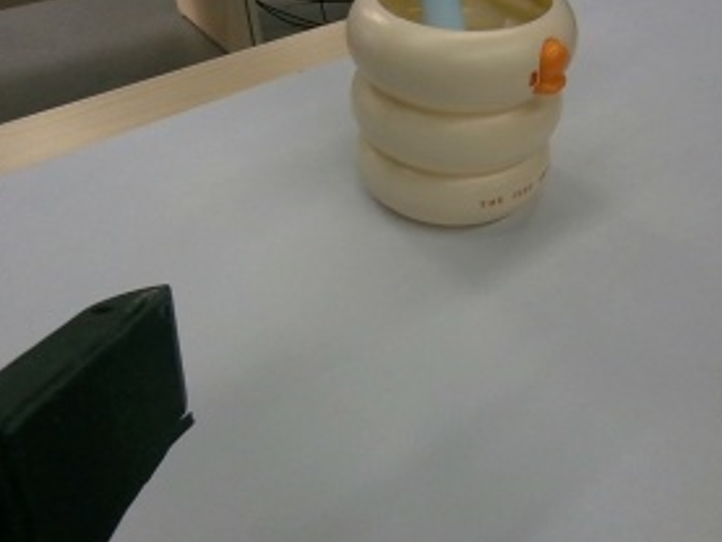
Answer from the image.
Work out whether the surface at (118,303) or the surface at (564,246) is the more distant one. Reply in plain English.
The more distant is the surface at (564,246).
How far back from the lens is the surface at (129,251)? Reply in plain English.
Roughly 28.7 centimetres.
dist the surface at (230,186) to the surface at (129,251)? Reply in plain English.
~6.5 centimetres
